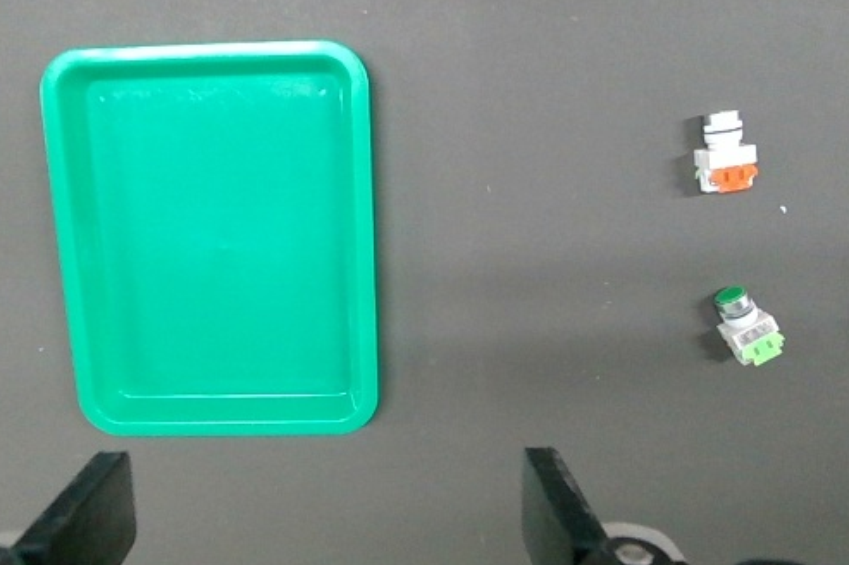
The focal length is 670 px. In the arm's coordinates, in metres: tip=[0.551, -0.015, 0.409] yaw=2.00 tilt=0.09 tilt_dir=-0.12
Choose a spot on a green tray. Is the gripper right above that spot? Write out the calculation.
Green tray: at (362, 235)
Going straight down, the gripper lands at: (383, 233)
Offset right in the picture ≈ -0.016 m
Offset up in the picture ≈ 0.003 m
Picture right, in the arm's axes = (cos(yaw), sin(yaw)) = (cos(2.00), sin(2.00)) = (-0.416, 0.909)
Picture up, in the arm's axes = (-sin(yaw), cos(yaw)) = (-0.909, -0.416)
Move = offset right × picture right + offset up × picture up = -0.016 × (-0.416, 0.909) + 0.003 × (-0.909, -0.416) = (0.004, -0.016) m
New position = tip + move = (0.551, -0.015) + (0.004, -0.016) = (0.555, -0.031) m
Distance to move = √(0.004² + (-0.016)²) = 0.016 m
Lined up (within 0.02 m)? 0.016 < 0.02, so yes
